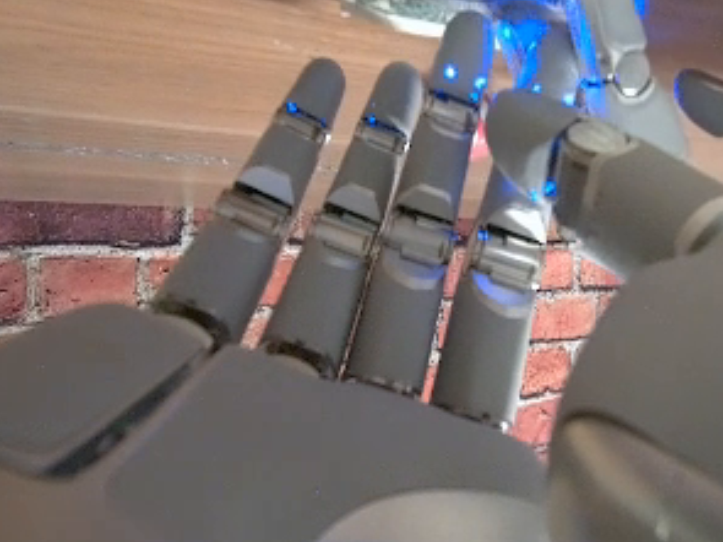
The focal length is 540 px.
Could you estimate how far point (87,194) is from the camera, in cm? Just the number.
54.0
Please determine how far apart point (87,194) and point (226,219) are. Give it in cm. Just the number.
49.1
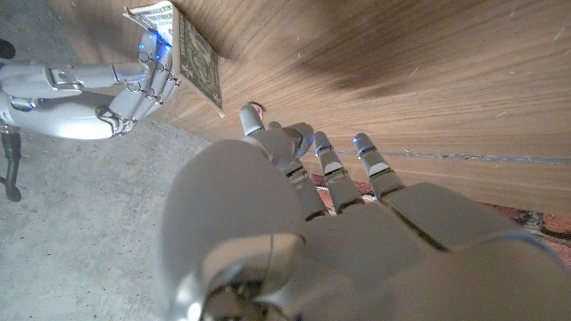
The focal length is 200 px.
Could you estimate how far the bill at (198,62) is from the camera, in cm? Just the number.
19.4
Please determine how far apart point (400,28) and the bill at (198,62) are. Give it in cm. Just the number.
17.2
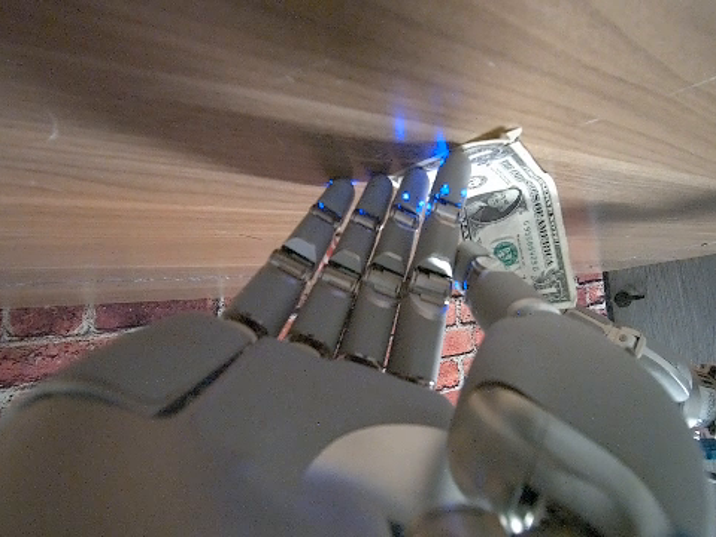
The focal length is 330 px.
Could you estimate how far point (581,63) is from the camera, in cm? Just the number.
10.0
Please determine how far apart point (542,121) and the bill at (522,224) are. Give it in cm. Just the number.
3.9
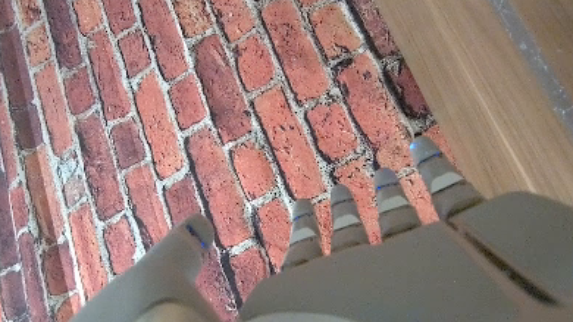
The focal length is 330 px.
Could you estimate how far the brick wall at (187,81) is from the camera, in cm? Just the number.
59.4
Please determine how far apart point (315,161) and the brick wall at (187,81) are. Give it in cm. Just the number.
27.3
